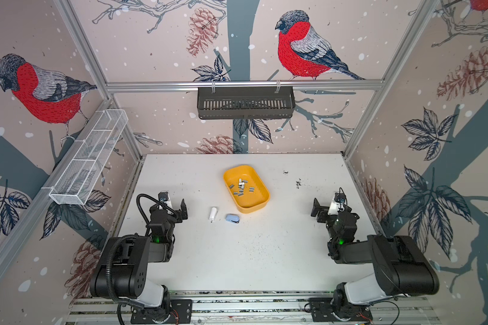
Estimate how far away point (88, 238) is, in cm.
85.4
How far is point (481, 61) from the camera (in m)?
0.560
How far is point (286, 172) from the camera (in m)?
1.151
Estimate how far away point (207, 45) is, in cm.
85.5
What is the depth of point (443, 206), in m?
0.679
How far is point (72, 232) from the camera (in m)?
0.784
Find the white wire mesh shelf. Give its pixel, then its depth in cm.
(75, 183), 71.9 cm
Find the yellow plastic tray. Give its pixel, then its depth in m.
(248, 192), 1.078 m
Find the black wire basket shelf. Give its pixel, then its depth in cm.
(221, 104), 108.1 cm
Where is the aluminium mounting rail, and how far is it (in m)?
(272, 316), 0.743 m
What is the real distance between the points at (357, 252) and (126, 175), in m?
1.099
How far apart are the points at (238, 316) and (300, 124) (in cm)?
90.8
